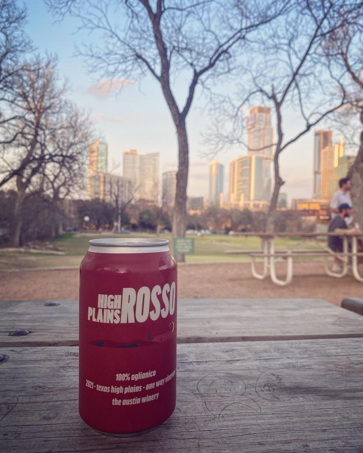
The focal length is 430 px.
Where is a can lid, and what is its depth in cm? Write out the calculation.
Pixel: (128, 242)
Edge pixels: (89, 242), (168, 242)
Size in the image = 168 - 89 = 79 px
Actual size ~ 5.2 cm
Distance = focal length * actual size / size in the image = 430 * 5.2 / 79 = 28.3 cm
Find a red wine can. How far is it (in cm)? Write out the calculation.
Pixel: (128, 335)
Edge pixels: (124, 435), (129, 239)
Size in the image = sqrt((129 - 124)**2 + (435 - 239)**2) = 196 px
Actual size ~ 12.7 cm
Distance = focal length * actual size / size in the image = 430 * 12.7 / 196 = 27.9 cm
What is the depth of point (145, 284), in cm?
27.5
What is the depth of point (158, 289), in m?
0.276
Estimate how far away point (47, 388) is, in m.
0.283
